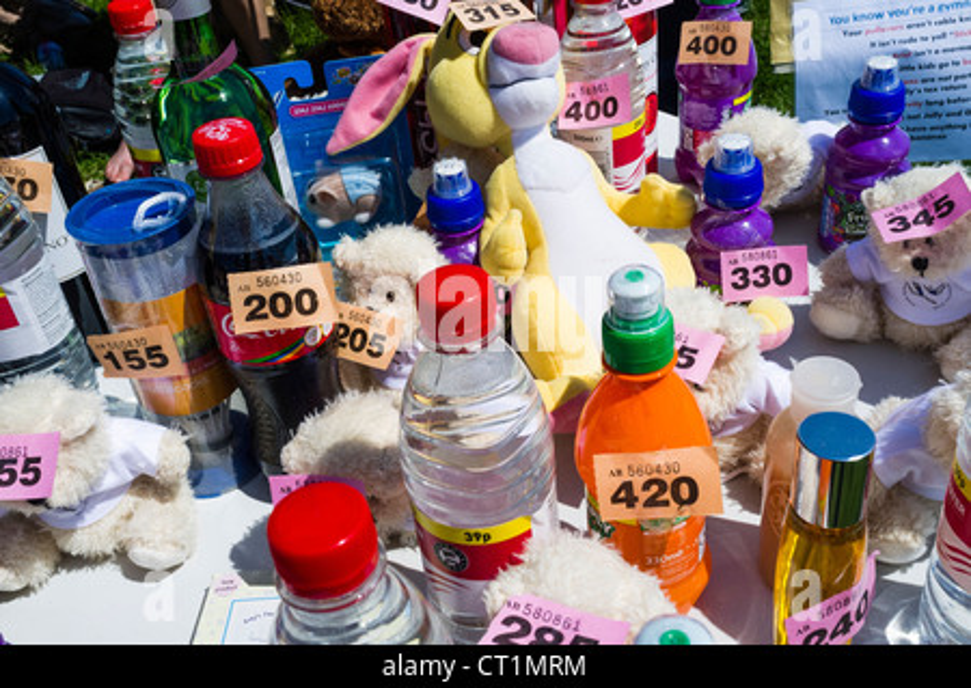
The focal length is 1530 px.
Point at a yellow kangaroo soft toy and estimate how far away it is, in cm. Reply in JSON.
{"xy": [527, 186], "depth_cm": 93.5}
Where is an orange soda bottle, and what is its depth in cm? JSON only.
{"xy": [644, 425], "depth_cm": 74.0}
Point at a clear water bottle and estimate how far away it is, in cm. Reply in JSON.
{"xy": [471, 447], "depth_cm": 74.2}
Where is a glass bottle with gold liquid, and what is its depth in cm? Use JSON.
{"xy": [823, 516], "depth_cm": 69.3}
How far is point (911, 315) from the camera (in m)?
0.937
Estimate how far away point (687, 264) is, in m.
0.953
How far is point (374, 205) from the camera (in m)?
1.069
